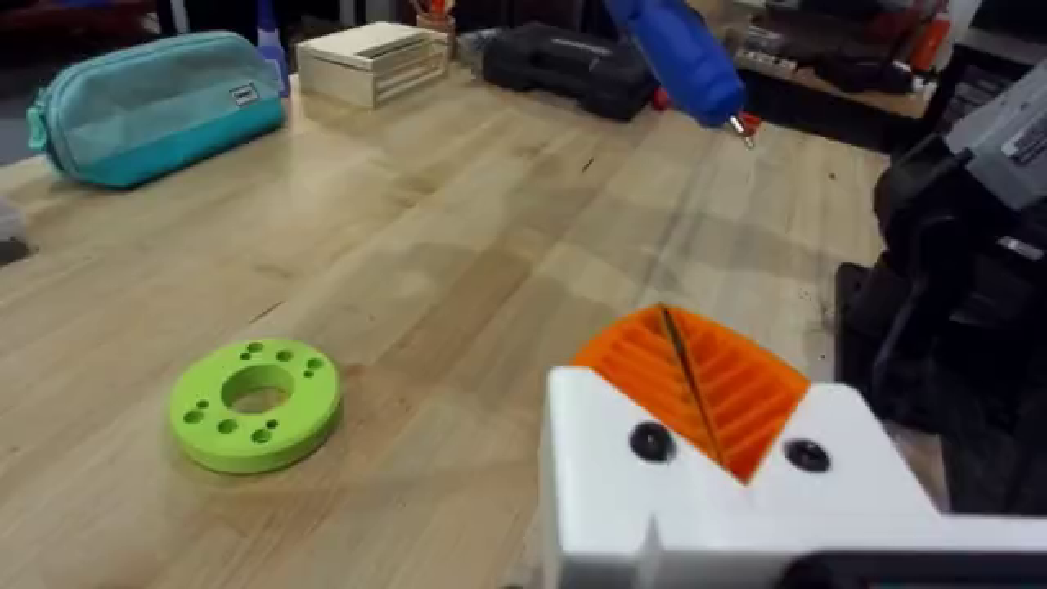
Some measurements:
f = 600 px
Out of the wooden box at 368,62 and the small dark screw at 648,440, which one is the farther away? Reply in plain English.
the wooden box

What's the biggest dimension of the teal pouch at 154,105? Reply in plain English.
Probably 24.9 centimeters.

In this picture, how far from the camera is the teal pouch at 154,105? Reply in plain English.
Somewhere near 53.6 centimeters.

